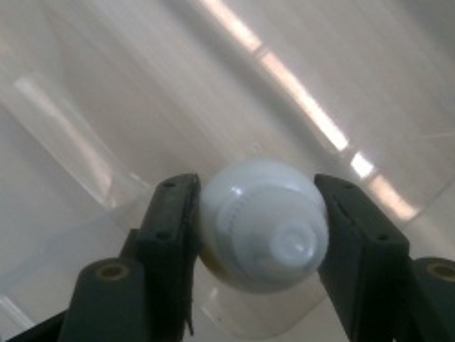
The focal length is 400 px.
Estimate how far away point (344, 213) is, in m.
0.088
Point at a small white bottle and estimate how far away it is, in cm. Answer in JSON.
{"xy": [264, 225], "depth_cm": 8.0}
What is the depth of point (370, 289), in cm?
7.6
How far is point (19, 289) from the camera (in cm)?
18.8
